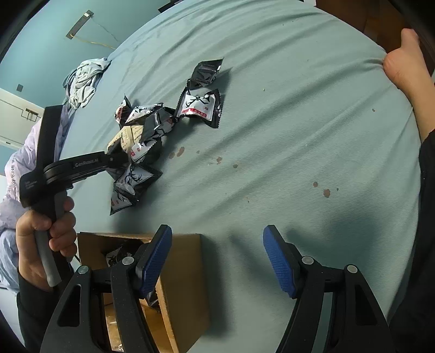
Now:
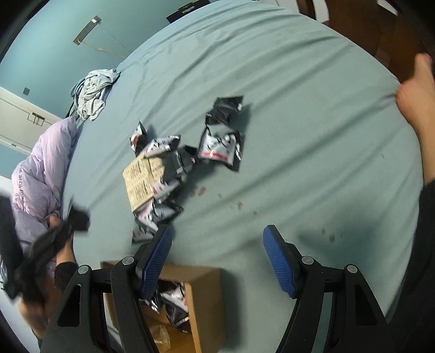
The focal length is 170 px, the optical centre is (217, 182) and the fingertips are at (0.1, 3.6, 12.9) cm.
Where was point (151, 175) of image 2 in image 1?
[132, 143]
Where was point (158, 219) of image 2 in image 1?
[135, 182]
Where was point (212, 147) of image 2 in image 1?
[190, 104]
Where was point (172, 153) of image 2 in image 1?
[151, 114]
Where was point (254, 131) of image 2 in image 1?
[234, 89]
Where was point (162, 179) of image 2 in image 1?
[140, 141]
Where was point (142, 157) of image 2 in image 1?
[125, 127]
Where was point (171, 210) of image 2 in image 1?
[149, 173]
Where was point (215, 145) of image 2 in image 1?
[193, 101]
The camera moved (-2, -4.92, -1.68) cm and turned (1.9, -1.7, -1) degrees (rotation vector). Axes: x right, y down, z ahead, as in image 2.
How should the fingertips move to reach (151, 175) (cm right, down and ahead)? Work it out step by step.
In image 1: (132, 143)
Lens distortion: too large to triangulate
Estimated depth: about 28.5 cm
Right of the camera: about -11.8 cm
Down from the camera: about -1.3 cm
From the fingertips = (right, down, depth) - fingertips = (-11.8, -1.3, 28.5) - (0.1, 3.6, 12.9) = (-11.9, -4.9, 15.6) cm
Would the fingertips close on that exact spot? no
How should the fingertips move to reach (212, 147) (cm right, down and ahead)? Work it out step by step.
In image 1: (190, 104)
Lens distortion: too large to triangulate
Estimated depth: about 22.6 cm
Right of the camera: about -0.7 cm
Down from the camera: about -4.8 cm
From the fingertips = (right, down, depth) - fingertips = (-0.7, -4.8, 22.6) - (0.1, 3.6, 12.9) = (-0.8, -8.4, 9.7) cm
Would the fingertips close on that exact spot? no
